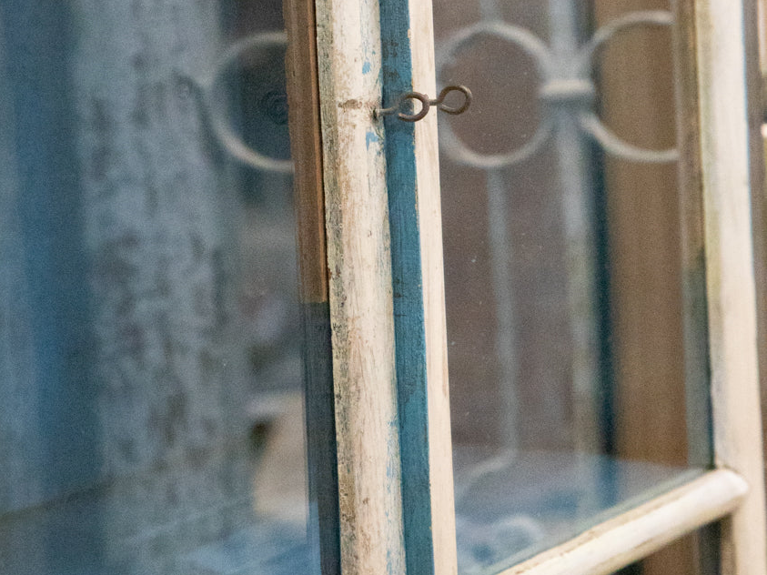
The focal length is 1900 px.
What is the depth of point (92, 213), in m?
0.730
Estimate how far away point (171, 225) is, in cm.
78.5
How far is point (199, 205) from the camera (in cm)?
80.0
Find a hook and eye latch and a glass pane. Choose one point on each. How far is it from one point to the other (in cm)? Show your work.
Hook and eye latch: at (429, 103), depth ≈ 72.8 cm
Glass pane: at (556, 104), depth ≈ 87.7 cm
Gap in the image plane ≈ 6.5 cm
Depth gap = 87.7 − 72.8 = 14.9 cm
Straight-line distance = √(gap in the image plane² + depth gap²) = √(6.5² + 14.9²) = 16.3 cm
